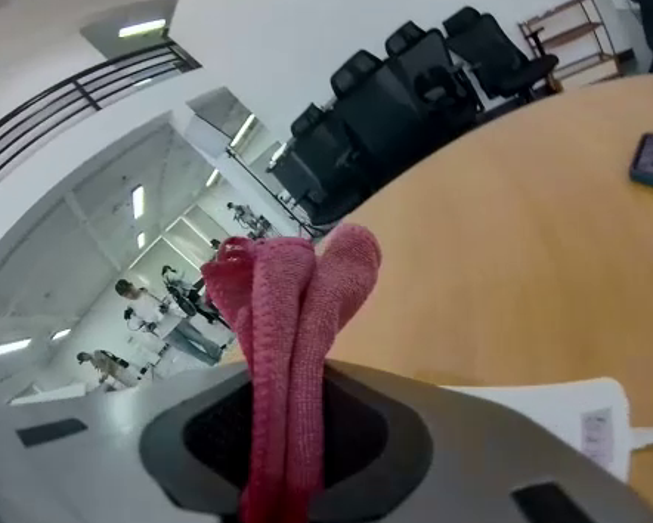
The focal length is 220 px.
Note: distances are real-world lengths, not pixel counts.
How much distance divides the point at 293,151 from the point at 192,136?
971mm

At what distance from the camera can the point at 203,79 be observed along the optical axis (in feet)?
7.28

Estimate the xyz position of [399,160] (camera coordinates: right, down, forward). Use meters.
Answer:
(0.496, -0.654, 1.379)

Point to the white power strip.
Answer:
[562, 414]

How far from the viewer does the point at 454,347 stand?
0.543 ft

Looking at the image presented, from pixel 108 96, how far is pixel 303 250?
11.707 ft

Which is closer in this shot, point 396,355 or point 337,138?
point 396,355

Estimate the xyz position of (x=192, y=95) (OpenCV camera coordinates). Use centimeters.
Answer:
(-166.9, -215.4, 212.0)

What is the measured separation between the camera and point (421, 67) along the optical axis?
4.306ft

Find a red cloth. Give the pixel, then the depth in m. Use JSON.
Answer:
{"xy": [296, 305], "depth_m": 0.088}

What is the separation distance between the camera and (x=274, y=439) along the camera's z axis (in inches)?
2.66

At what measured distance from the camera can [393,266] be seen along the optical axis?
0.940ft

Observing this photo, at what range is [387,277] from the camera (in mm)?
279

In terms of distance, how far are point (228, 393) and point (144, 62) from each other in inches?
161.95

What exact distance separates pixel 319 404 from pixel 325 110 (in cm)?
193.1

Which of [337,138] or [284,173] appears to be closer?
[337,138]

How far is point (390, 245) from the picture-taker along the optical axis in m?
0.32

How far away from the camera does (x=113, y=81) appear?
153.3cm

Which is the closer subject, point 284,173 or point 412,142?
point 412,142
